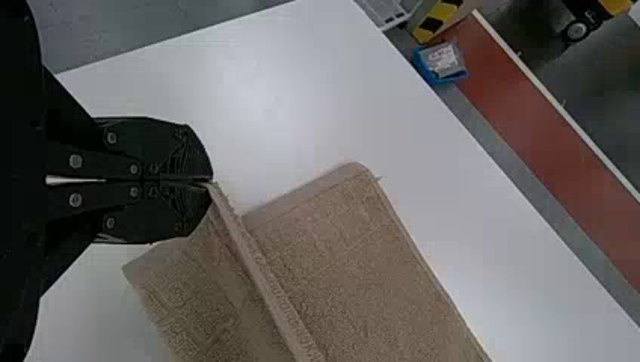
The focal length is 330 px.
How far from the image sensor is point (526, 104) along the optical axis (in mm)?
2255

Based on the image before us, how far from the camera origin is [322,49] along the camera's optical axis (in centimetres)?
37.8

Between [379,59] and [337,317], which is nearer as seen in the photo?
[337,317]

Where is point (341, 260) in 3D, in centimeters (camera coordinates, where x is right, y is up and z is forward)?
(1.9, -6.9, 28.0)

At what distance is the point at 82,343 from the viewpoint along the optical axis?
0.628 feet

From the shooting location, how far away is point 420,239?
1.079ft

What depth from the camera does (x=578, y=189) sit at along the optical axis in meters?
2.105

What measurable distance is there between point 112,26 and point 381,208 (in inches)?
51.13

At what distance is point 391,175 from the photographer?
34.6 cm

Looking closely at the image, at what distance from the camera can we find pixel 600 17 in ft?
9.710

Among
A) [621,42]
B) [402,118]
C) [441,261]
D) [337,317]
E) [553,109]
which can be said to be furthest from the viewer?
[621,42]

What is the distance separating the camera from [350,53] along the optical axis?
1.301 feet

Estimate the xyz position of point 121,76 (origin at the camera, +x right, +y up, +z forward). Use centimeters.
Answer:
(-16.2, 8.5, 26.5)

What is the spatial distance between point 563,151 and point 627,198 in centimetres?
65.7

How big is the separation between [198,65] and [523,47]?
3.095 metres

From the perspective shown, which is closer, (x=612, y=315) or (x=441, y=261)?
(x=441, y=261)

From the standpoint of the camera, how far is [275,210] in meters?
0.274

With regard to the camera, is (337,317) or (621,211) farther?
(621,211)

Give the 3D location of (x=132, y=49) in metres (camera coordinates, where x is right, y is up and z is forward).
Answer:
(-0.671, 0.467, 1.157)

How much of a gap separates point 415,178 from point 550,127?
2.462 m

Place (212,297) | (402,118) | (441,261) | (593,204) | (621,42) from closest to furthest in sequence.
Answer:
(212,297) → (441,261) → (402,118) → (593,204) → (621,42)

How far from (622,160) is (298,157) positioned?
3.323m

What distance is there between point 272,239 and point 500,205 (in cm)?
29.7
